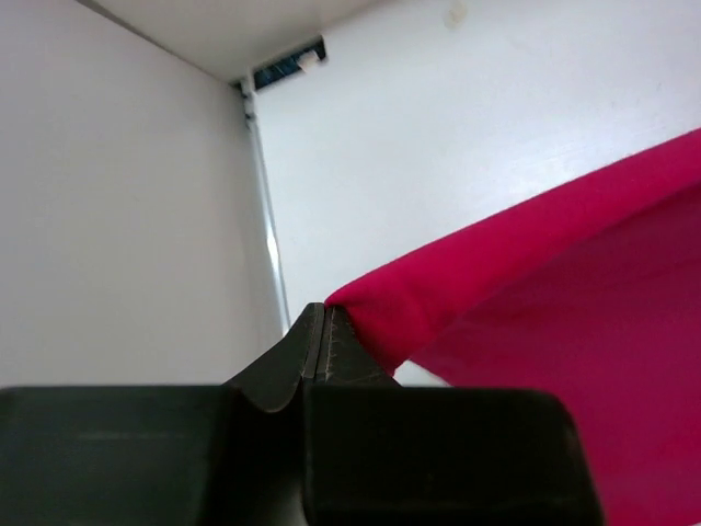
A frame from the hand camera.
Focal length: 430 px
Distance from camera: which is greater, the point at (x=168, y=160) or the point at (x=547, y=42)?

The point at (x=168, y=160)

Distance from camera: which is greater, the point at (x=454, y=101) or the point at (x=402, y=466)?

The point at (x=454, y=101)

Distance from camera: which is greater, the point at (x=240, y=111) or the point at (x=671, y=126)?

The point at (x=240, y=111)

